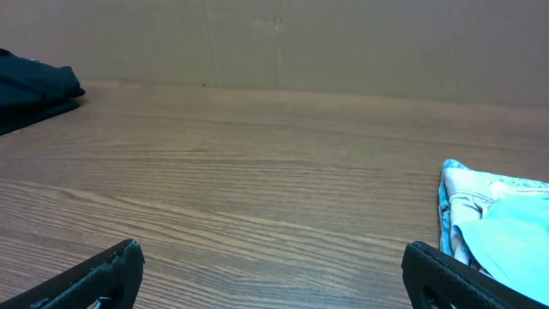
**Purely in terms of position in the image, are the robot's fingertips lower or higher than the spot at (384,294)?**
higher

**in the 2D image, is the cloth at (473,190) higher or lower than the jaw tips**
higher

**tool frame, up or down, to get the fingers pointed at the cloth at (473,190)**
down

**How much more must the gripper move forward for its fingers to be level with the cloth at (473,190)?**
roughly 18.6 centimeters

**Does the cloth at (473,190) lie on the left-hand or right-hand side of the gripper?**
right

